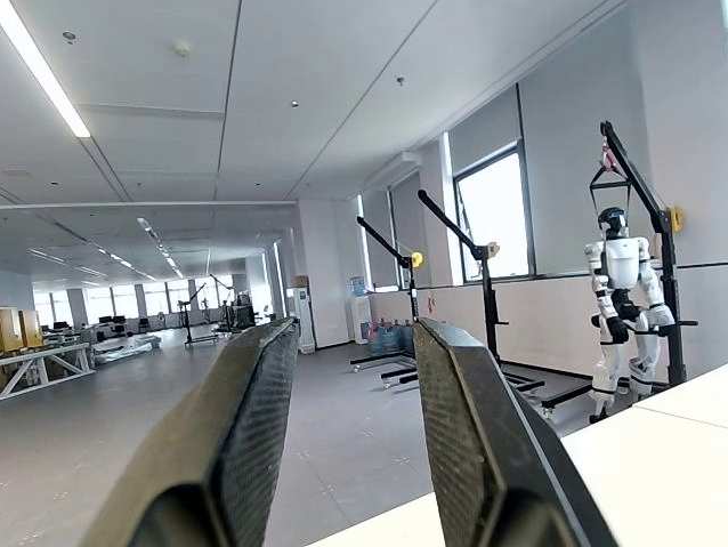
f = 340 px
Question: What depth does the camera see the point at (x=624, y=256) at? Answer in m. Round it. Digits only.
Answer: 1.8

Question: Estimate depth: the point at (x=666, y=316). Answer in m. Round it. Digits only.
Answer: 1.8

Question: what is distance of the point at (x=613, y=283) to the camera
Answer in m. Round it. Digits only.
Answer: 1.8

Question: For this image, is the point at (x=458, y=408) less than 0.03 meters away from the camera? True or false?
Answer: False.

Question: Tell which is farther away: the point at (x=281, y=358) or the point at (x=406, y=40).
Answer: point at (x=406, y=40)

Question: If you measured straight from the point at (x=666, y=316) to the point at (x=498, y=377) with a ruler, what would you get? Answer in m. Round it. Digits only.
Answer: 2.3

